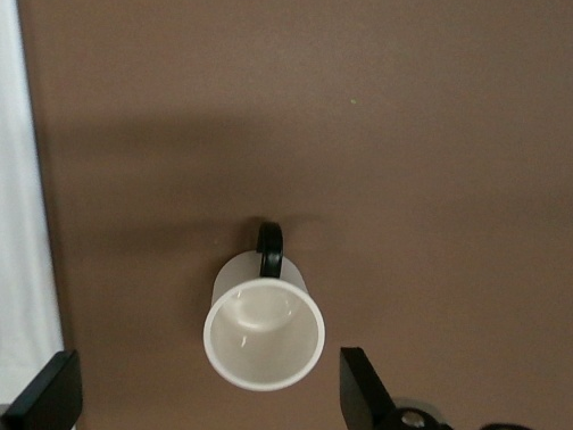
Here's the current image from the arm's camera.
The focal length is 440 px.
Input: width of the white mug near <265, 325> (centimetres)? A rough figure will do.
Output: 9
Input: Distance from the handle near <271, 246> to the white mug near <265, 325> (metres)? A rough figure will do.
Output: 0.11
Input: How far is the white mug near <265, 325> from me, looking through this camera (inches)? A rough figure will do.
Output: 17
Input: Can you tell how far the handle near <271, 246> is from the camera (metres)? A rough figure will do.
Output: 0.36
